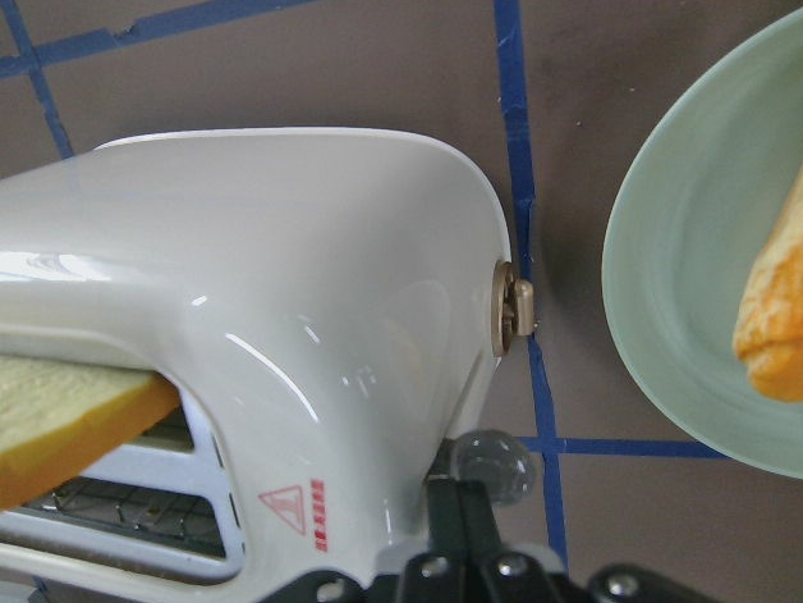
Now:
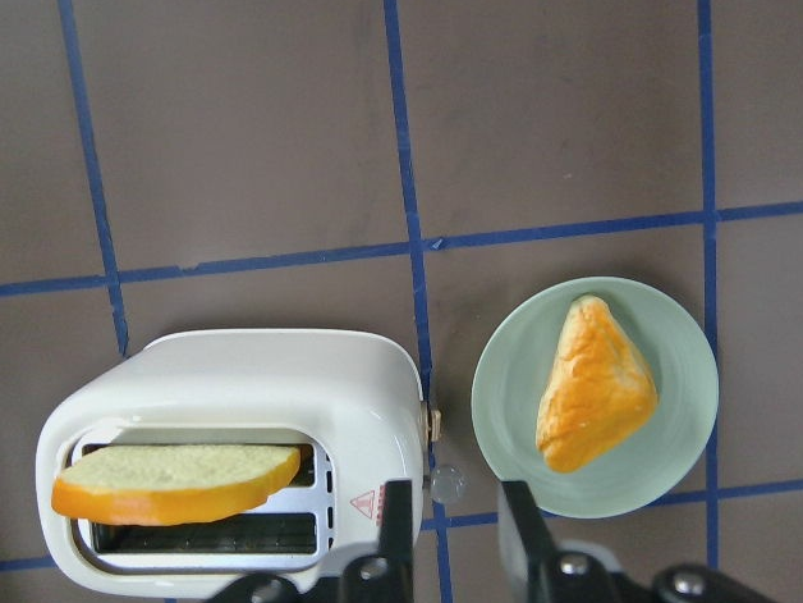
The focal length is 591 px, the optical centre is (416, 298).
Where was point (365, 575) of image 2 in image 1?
on the gripper
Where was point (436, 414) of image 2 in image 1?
[524, 289]
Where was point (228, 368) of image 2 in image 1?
[82, 199]
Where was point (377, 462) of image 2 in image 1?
[296, 433]
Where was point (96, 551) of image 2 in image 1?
out of view
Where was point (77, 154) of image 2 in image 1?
out of view
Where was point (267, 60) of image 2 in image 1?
out of view
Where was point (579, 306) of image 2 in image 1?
out of view
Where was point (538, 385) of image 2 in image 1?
[753, 233]
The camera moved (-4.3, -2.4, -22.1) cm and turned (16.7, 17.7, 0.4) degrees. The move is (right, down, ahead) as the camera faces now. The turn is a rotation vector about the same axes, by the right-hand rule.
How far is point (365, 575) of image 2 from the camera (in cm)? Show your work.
Match in image 1: it moves with the camera, so can't triangulate
Estimated depth ≈ 11.1 cm
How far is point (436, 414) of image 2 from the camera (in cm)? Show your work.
Match in image 1: (524, 289)
Lens distortion: small
Corrected for the turn = (524, 289) rotated by (-16.7, -17.7, -0.4) degrees = (340, 466)
Disparity in x = 340 - 436 = -96 px
Pixels from centre = 340 - 416 = -76 px
Depth = (focal length * move right - pixels from centre * move ahead) / disparity = (591 * (-4.3) - (-76) * (-22.1)) / (-96) = (-2541.3 - 1679.6) / (-96) = -4220.9 / (-96) = 44.0 cm
